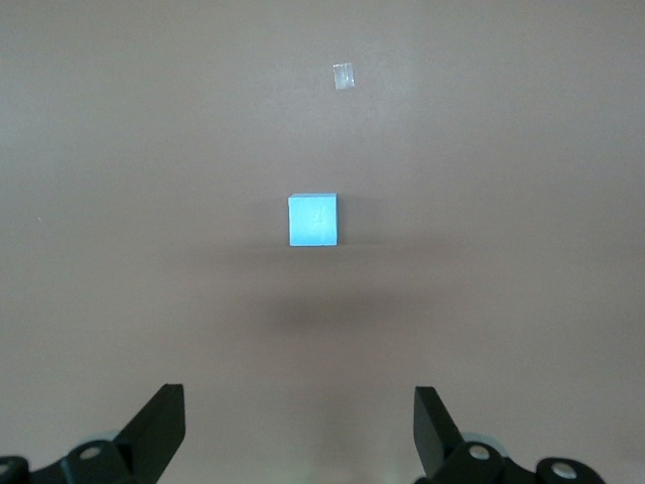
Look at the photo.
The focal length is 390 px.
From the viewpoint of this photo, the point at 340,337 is 56.7 centimetres away.
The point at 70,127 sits 51.8 centimetres from the camera.
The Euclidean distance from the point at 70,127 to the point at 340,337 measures 46.8 centimetres.
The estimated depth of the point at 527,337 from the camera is 55.6 centimetres.
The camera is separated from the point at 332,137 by 50.9 centimetres.
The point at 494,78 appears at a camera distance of 48.5 centimetres.
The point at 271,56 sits 49.0 centimetres from the camera.
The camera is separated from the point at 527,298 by 54.5 centimetres.
